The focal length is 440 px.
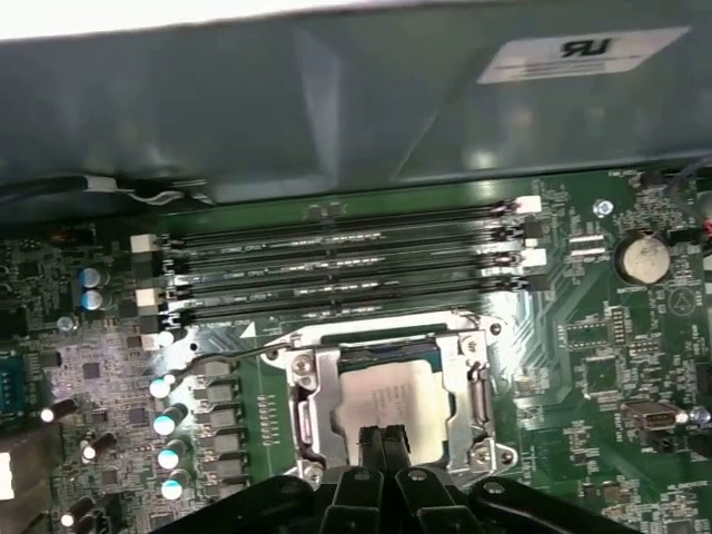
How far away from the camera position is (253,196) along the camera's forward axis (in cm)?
18.3

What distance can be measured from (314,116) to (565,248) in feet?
0.46

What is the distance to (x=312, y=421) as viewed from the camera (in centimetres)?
17.7

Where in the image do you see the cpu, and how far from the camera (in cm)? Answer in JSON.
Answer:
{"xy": [393, 391], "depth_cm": 18.0}

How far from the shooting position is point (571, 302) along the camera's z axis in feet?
0.63

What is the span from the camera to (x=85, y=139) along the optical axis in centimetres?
10.2

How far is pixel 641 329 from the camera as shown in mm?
193

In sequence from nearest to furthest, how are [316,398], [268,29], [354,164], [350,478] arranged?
[268,29]
[350,478]
[354,164]
[316,398]

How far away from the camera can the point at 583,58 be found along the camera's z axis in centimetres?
7.8

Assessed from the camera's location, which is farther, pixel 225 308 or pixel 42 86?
pixel 225 308

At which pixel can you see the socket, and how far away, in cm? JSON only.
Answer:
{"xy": [305, 415], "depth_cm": 17.8}

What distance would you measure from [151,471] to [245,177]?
0.425 ft

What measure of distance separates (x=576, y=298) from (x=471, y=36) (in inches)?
6.09

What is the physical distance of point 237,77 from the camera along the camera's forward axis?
0.08 m

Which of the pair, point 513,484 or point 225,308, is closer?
point 513,484

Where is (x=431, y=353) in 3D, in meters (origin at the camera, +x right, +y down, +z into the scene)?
(0.032, 0.033, 0.182)

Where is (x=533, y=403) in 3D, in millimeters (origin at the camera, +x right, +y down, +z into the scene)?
(78, 57, 191)

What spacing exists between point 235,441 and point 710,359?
0.21m

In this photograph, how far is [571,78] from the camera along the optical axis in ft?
0.29
